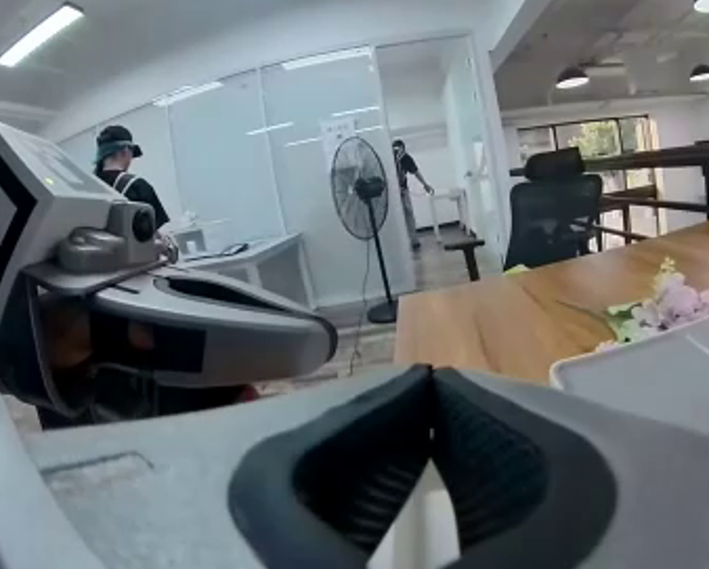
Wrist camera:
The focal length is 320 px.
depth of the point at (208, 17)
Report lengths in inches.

approximately 101.7 inches

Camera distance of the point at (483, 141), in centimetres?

approximately 263.5 centimetres

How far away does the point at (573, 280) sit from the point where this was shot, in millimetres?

approximately 558 millimetres

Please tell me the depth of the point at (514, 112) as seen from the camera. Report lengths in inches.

approximately 161.9 inches

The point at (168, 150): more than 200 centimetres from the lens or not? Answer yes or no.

yes

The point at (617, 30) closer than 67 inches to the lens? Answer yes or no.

no

